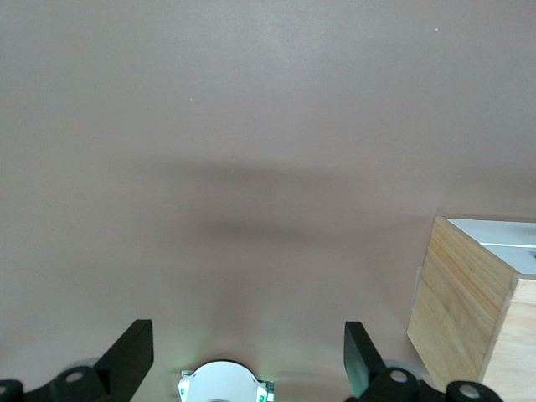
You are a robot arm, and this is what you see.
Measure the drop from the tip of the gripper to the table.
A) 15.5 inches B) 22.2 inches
A
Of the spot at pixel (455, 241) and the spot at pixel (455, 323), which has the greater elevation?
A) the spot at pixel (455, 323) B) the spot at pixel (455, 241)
A
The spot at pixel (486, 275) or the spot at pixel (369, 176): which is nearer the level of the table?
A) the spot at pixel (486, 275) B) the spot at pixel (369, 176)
B
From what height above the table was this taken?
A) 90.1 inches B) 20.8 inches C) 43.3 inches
B
